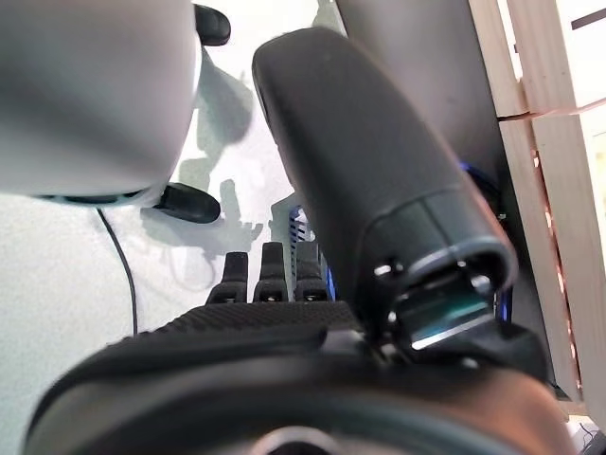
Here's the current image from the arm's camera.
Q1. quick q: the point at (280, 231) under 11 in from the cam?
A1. no

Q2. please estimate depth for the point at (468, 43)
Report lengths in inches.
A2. 14.2 in

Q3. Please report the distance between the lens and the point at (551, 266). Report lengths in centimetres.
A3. 36.1 cm

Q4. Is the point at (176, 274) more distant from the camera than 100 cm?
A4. no

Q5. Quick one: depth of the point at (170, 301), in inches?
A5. 24.3 in

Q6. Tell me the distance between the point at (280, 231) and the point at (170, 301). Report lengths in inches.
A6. 11.0 in

